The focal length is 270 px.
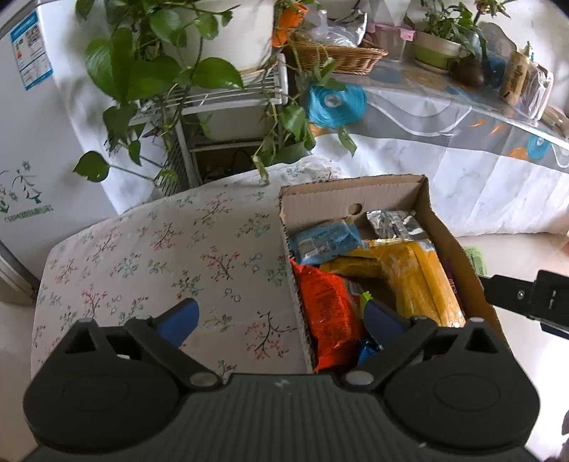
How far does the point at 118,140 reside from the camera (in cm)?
36.4

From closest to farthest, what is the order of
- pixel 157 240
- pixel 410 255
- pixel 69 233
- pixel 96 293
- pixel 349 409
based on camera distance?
1. pixel 349 409
2. pixel 410 255
3. pixel 96 293
4. pixel 157 240
5. pixel 69 233

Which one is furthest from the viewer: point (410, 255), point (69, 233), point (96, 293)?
point (69, 233)

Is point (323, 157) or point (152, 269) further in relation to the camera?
point (323, 157)

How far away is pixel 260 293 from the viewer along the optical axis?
296 mm

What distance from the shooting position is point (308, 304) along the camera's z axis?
21.4 centimetres

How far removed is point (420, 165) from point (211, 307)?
483mm

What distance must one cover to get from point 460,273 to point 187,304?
0.274 meters

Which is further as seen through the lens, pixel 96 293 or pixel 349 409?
pixel 96 293

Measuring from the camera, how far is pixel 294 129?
1.117 ft

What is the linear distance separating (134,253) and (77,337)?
12.33 inches

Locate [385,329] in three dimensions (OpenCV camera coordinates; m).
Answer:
(0.046, 0.040, 0.106)

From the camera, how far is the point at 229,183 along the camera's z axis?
437 mm

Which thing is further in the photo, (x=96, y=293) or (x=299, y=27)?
(x=299, y=27)

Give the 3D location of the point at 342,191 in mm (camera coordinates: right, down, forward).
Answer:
(67, -52, 283)

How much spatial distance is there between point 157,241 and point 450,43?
780 millimetres

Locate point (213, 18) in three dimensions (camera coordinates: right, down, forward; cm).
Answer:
(-7.3, -23.7, 20.4)

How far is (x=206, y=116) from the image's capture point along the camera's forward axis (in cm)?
56.2

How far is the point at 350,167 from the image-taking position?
19.64 inches

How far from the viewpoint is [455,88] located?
434mm

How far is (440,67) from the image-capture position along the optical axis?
48.8 centimetres

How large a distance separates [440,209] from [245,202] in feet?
1.619

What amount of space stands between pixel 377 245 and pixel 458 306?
98 millimetres
